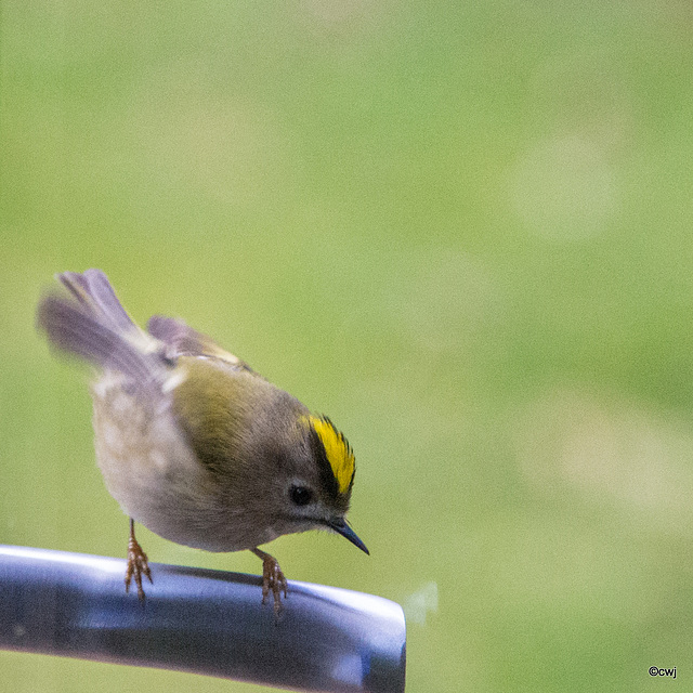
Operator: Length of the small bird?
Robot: 8.3 centimeters
